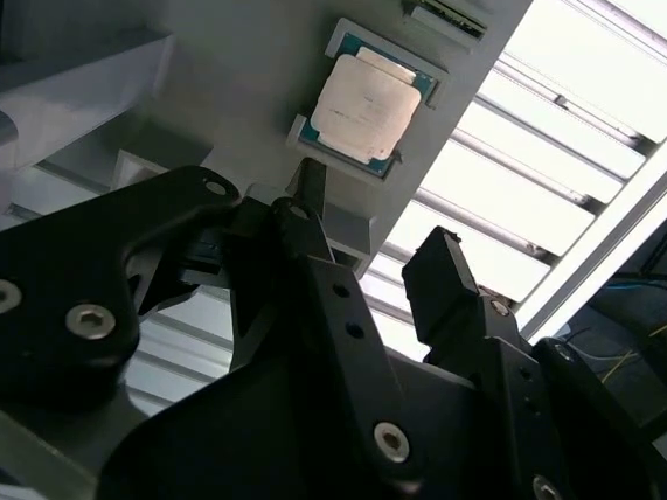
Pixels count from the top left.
Is point <137, 286> nearer to the point the photo was taken from than point <606, 292>?
yes
Is point <480, 56> more distant from the camera than 100 mm?
yes
How far is point <520, 380> from me, looking through this camera, in mm?
89
Under 100 mm from the camera, point <495, 157>?
no
How far is point <328, 273> to point <495, 157>, in mm?
188
